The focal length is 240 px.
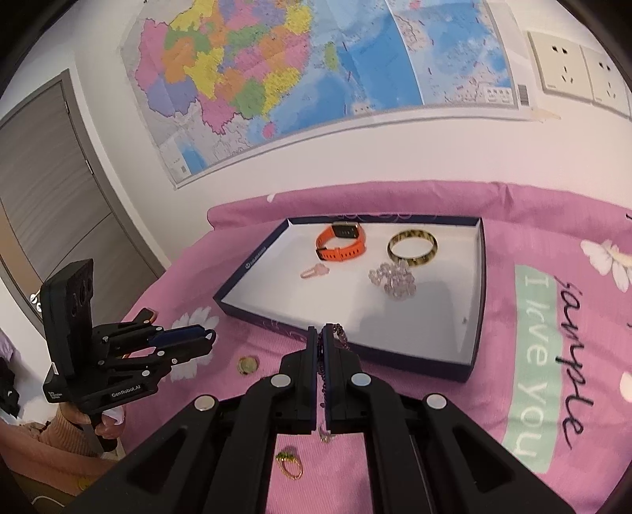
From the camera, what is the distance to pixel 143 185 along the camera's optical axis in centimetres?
83.4

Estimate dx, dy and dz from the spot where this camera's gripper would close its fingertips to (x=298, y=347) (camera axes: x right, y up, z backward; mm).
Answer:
(-20, -36, -102)

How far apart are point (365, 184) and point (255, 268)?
8.56 inches

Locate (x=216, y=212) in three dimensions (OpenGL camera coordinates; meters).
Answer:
(-0.281, 0.168, -0.616)

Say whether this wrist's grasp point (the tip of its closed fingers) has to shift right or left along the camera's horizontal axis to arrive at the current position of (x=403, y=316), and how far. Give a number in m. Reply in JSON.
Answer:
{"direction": "right", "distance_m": 0.079}

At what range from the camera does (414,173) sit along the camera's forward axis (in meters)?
0.32

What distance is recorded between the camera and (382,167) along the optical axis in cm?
34.1

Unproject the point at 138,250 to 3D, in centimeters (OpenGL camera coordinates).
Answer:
(-108.9, 14.3, -117.2)

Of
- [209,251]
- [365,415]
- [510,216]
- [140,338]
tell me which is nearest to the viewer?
[365,415]

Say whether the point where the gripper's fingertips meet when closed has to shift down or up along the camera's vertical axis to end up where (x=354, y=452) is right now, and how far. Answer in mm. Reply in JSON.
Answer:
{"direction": "down", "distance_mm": 92}

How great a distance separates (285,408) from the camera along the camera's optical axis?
6.8 cm

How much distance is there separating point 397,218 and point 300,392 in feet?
0.88

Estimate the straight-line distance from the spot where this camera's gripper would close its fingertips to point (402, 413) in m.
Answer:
0.07

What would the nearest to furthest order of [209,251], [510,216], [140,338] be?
1. [140,338]
2. [510,216]
3. [209,251]

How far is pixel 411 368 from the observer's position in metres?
0.17

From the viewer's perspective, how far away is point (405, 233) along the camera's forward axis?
0.957ft

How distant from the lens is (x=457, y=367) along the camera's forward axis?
135 millimetres

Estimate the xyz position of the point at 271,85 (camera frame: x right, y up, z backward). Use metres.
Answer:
(-0.078, 0.318, -0.316)

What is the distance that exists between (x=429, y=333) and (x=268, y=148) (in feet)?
1.38

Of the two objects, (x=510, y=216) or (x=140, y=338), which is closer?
(x=140, y=338)

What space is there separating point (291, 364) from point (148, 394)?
13.3 centimetres

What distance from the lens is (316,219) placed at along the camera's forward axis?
1.197 ft

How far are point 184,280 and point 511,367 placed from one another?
521 millimetres

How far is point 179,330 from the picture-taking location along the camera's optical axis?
0.668 feet

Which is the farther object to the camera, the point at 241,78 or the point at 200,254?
the point at 200,254

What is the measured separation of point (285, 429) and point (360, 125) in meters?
0.37

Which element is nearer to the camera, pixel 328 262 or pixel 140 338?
pixel 140 338
